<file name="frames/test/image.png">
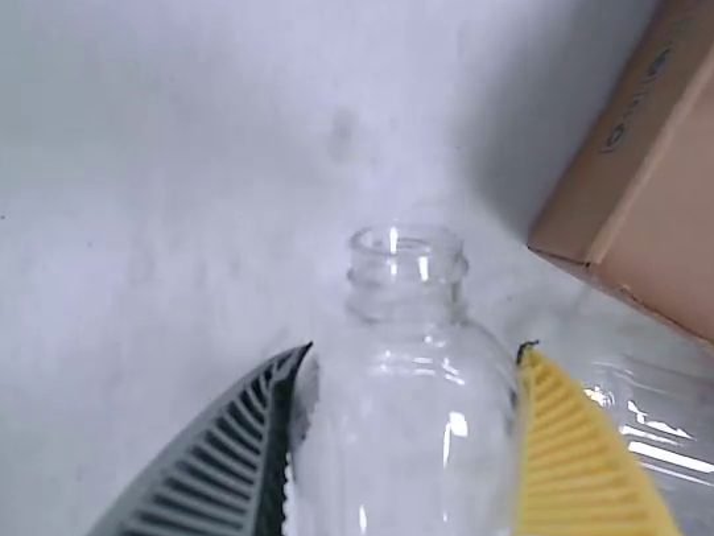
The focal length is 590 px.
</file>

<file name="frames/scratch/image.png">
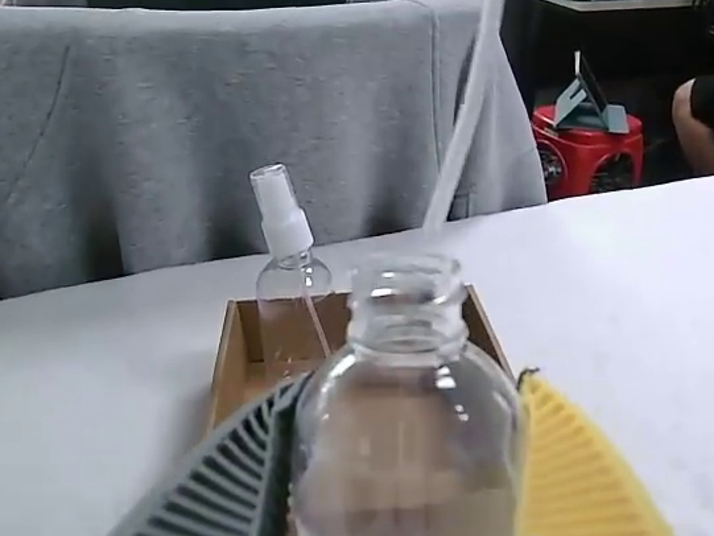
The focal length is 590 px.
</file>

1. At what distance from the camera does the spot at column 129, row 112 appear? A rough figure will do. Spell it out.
forty-two centimetres
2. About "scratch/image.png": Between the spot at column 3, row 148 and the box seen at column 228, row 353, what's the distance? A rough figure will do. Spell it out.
twenty-three centimetres
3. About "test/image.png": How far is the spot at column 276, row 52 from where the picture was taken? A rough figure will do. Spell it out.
twenty centimetres
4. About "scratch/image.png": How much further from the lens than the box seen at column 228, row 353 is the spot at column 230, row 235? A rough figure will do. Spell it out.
fifteen centimetres
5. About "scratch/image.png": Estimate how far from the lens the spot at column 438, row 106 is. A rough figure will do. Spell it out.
forty-nine centimetres
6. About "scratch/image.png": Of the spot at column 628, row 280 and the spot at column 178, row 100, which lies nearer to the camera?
the spot at column 178, row 100
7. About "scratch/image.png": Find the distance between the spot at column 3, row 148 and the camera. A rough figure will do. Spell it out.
forty-three centimetres
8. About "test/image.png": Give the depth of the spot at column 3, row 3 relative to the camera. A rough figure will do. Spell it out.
twenty centimetres
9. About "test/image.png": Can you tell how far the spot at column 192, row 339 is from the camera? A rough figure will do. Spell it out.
twenty-one centimetres
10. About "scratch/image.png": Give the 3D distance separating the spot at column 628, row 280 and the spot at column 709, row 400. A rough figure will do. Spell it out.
fifteen centimetres
